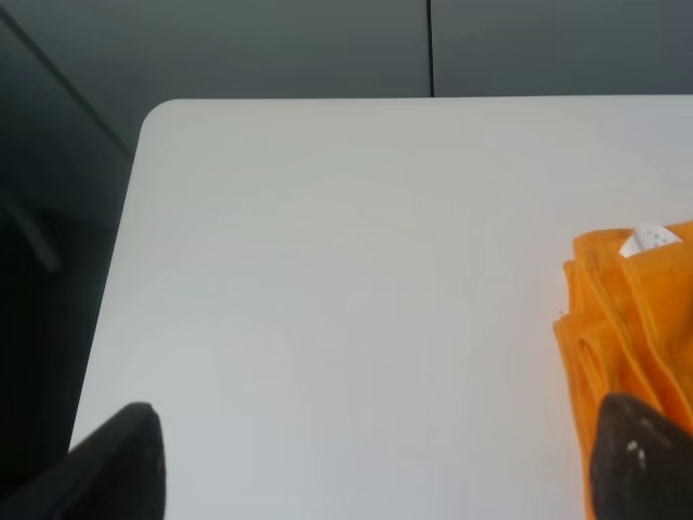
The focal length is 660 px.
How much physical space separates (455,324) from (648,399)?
136 millimetres

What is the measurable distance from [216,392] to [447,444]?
0.561 feet

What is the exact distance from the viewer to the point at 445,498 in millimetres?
438

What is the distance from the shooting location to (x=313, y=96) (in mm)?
730

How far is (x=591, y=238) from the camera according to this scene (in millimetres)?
470

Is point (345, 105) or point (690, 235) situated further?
point (345, 105)

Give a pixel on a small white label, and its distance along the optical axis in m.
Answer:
(648,237), 0.438 m

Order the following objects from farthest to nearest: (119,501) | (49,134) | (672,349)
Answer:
1. (49,134)
2. (672,349)
3. (119,501)

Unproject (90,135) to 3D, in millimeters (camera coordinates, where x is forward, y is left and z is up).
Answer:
(829, 318, 151)

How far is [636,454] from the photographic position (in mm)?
96

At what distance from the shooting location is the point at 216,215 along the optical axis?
54.4cm

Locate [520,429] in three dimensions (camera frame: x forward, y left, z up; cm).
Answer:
(44.8, -11.8, -11.6)

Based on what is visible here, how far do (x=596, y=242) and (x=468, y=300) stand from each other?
0.098m

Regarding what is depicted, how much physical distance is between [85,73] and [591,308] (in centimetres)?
57.2

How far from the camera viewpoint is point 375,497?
1.458 ft

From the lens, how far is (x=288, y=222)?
0.532 m

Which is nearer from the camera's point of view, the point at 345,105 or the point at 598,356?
the point at 598,356

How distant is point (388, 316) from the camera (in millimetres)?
490
